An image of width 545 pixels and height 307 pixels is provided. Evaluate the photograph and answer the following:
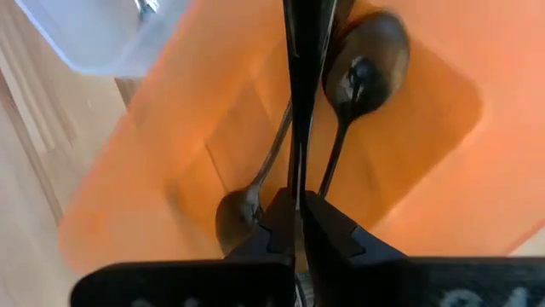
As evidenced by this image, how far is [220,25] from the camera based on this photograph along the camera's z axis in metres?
0.158

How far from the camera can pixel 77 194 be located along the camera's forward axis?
0.201m

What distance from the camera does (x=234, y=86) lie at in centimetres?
16.1

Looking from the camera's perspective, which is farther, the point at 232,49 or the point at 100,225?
the point at 100,225

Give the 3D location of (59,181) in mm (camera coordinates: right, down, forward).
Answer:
(-162, 21, 203)

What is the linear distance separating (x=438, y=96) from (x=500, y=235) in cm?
7.8

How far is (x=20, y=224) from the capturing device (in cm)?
21.8

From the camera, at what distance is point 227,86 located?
0.162m

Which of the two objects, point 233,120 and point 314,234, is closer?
point 314,234

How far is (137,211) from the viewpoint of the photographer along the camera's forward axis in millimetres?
190

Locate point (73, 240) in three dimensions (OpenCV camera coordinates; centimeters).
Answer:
(-15.5, 6.6, 20.7)

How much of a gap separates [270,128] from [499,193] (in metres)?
0.123

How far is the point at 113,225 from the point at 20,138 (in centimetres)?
10.0

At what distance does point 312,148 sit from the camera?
6.01 inches

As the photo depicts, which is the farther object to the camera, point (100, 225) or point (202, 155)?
point (100, 225)

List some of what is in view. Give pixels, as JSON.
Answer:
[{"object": "black utensil", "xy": [297, 102]}]

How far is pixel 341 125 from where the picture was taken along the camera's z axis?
14.0cm

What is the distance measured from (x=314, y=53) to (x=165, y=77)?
0.123 meters
